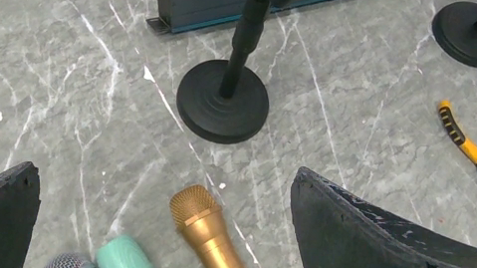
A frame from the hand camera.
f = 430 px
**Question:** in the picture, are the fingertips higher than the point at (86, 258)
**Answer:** Yes.

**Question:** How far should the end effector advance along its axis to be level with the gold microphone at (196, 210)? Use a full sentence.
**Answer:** Projected onto the approach axis, the distance from the fingertips to the gold microphone at (196, 210) comes to 11.1 centimetres.

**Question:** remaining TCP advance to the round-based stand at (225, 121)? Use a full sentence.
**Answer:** The remaining forward travel before the fingers are even with the round-based stand at (225, 121) is 23.0 centimetres.

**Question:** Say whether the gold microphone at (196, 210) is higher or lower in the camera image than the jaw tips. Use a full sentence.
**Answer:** In the camera image, the gold microphone at (196, 210) appears lower than the jaw tips.

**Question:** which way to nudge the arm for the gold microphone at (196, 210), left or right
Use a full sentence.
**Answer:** To center on the gold microphone at (196, 210), the arm must translate right.

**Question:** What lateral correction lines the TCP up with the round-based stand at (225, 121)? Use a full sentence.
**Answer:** The lateral shift required before the jaws line up with the round-based stand at (225, 121) is 5.3 centimetres right.

